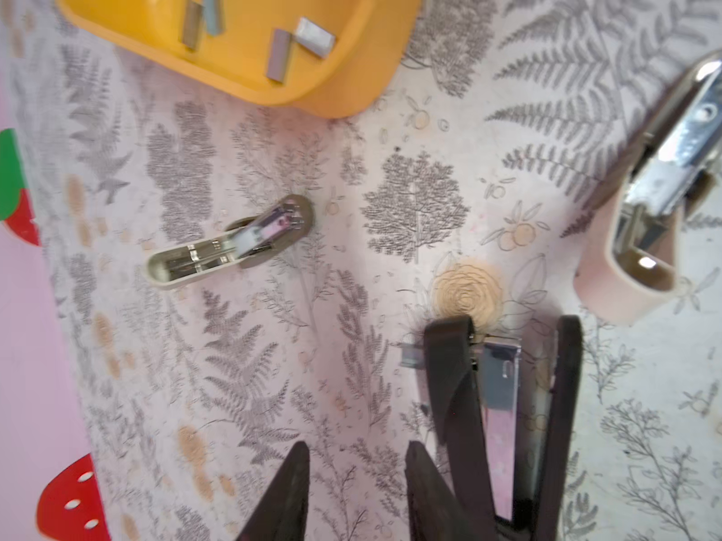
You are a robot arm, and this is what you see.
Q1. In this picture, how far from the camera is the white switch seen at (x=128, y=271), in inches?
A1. I can't spot any white switch.

